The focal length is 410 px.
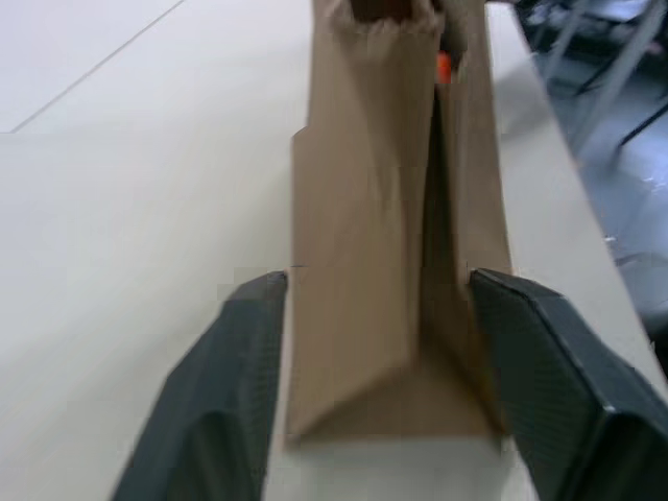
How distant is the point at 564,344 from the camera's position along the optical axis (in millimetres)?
63

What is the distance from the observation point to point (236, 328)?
70 millimetres

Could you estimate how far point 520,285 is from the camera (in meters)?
0.082

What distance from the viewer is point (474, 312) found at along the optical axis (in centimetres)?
9.0

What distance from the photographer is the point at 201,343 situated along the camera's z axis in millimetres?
70

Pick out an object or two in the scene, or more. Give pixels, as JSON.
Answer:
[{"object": "orange toy", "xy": [444, 68]}]
